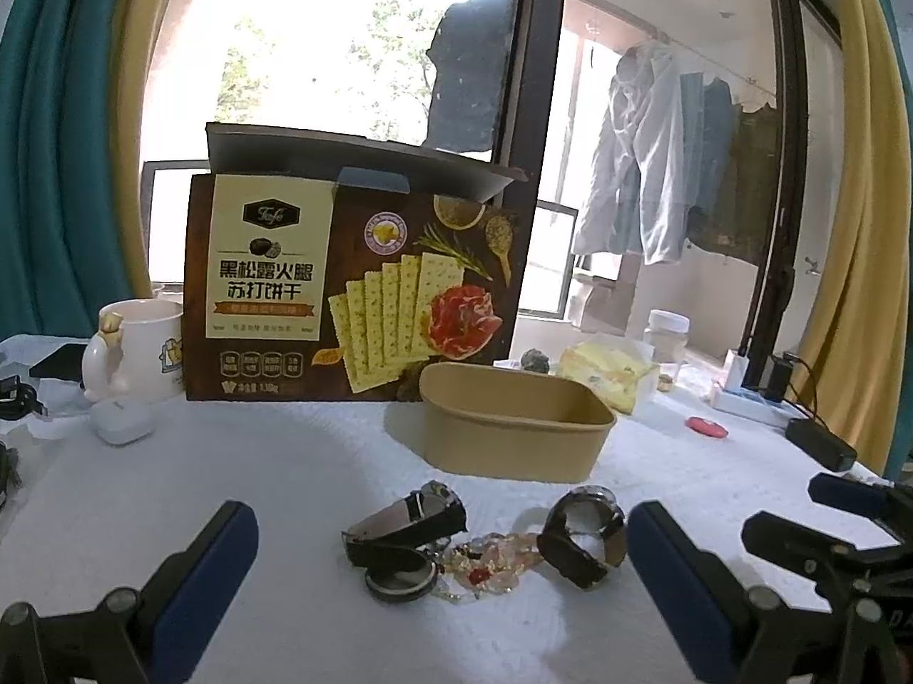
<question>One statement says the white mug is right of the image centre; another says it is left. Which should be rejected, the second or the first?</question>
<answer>the first</answer>
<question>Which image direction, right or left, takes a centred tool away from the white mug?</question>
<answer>right</answer>
